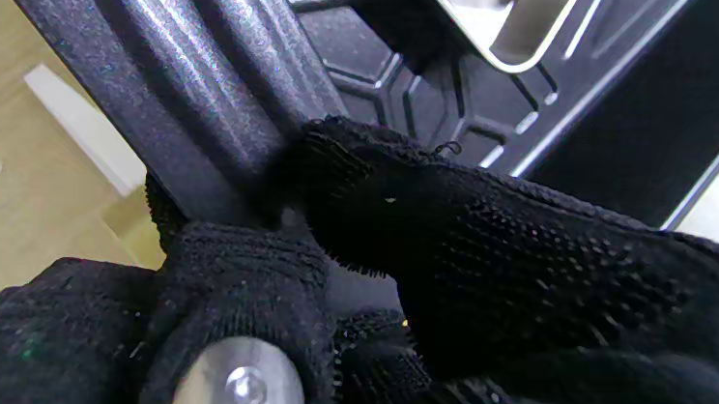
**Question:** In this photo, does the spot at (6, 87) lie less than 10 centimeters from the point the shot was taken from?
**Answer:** no

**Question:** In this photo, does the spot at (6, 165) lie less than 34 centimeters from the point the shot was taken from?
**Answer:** yes

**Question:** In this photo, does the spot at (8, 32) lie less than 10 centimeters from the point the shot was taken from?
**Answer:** no

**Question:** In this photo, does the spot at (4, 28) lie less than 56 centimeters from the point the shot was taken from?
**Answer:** yes

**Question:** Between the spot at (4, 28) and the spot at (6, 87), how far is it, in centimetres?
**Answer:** 3.0 centimeters

